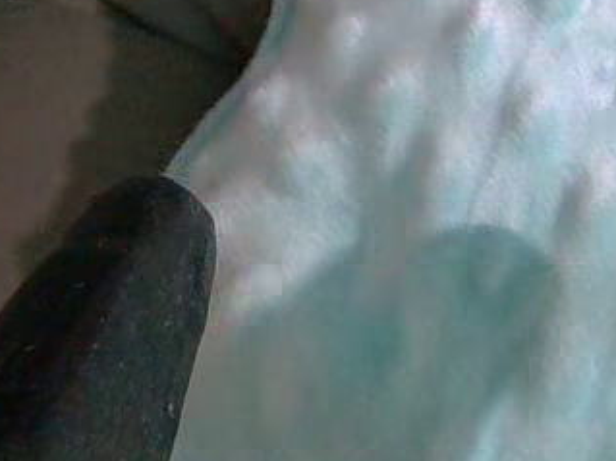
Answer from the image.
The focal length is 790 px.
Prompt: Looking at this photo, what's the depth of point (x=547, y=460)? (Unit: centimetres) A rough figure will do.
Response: 13 centimetres.

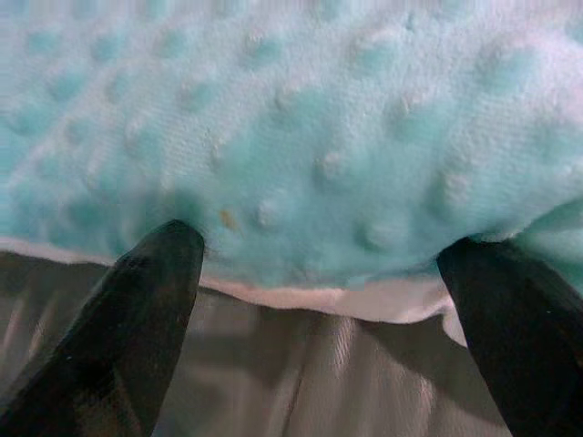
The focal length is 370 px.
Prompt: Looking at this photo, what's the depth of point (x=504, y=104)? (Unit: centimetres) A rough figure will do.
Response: 7 centimetres.

